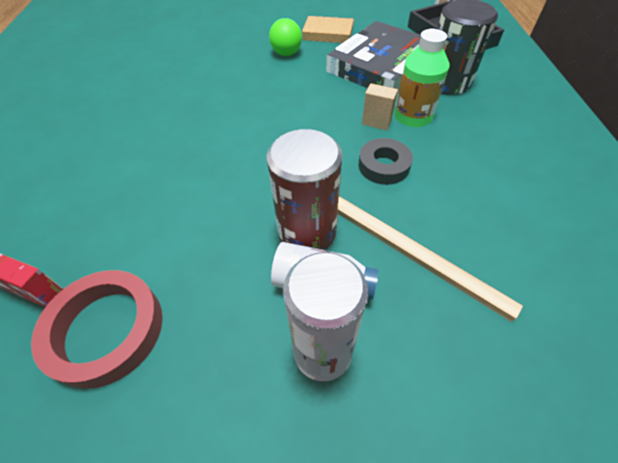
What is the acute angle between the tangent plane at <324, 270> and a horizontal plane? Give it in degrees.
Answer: ~0 degrees
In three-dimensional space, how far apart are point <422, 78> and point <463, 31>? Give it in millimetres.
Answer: ~100 millimetres
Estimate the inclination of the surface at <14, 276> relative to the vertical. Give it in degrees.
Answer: ~89 degrees
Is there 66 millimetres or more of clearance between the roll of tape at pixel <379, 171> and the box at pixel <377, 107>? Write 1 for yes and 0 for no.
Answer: 0
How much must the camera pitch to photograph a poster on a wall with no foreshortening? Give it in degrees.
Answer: ~54 degrees
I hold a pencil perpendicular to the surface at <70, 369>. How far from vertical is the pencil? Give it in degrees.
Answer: ~0 degrees
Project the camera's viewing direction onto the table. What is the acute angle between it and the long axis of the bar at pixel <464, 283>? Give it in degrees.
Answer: ~48 degrees
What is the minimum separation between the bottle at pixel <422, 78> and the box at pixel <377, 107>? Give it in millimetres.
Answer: ~9 millimetres
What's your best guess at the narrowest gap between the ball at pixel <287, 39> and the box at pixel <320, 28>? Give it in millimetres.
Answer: ~28 millimetres
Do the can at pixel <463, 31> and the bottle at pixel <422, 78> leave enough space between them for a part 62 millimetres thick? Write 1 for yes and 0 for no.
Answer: 0
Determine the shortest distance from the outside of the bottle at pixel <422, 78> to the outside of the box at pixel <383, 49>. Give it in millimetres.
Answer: ~22 millimetres
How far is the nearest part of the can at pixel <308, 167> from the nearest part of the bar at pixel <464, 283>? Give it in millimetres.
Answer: ~10 millimetres
